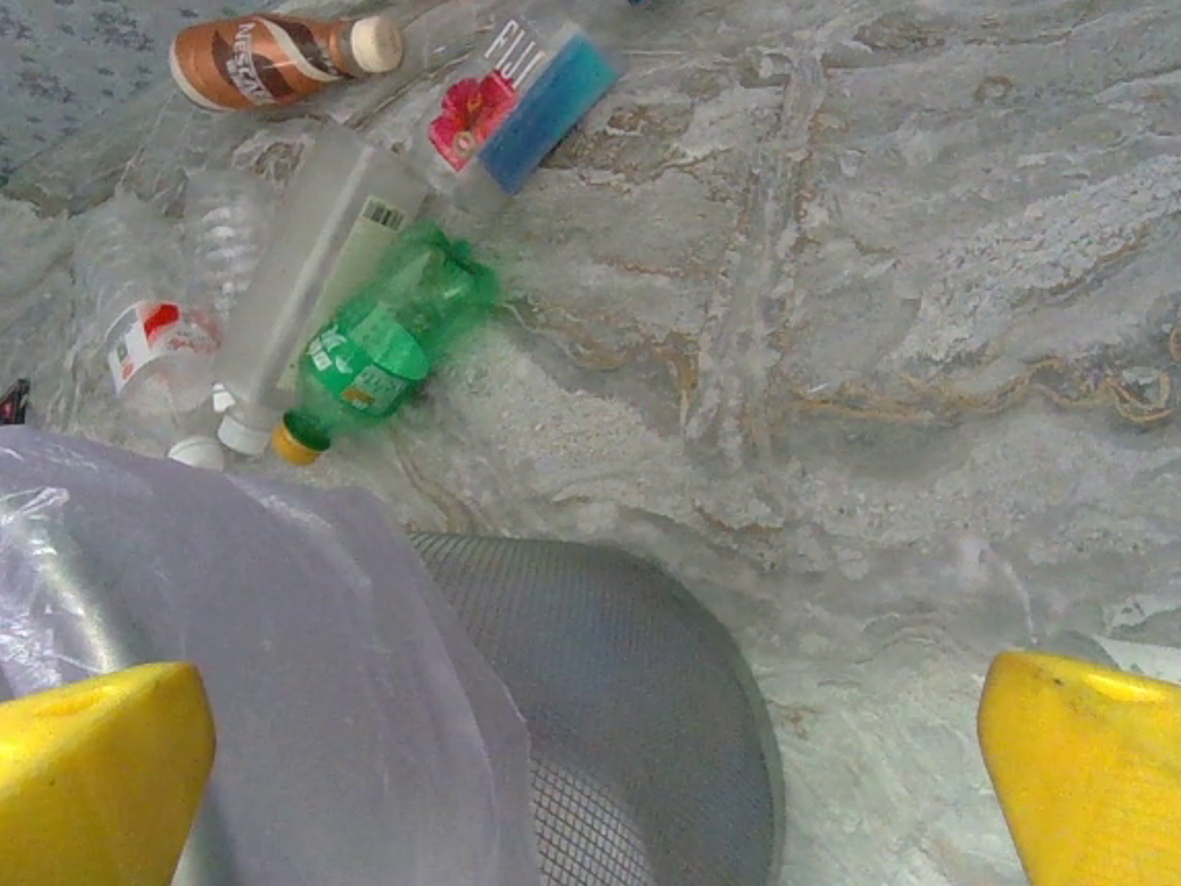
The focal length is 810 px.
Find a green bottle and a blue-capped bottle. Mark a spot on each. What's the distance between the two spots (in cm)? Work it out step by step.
Green bottle: at (431, 293), depth ≈ 41.8 cm
Blue-capped bottle: at (547, 62), depth ≈ 39.9 cm
Difference across the image ≈ 12.8 cm
Depth difference = 41.8 − 39.9 = 1.9 cm
Total distance = √(difference across the image² + depth difference²) = √(12.8² + 1.9²) = 12.9 cm
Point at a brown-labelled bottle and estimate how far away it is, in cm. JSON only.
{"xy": [258, 60], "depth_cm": 51.8}
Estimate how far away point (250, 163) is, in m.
0.592
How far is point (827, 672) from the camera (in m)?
0.336
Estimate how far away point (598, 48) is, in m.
0.439
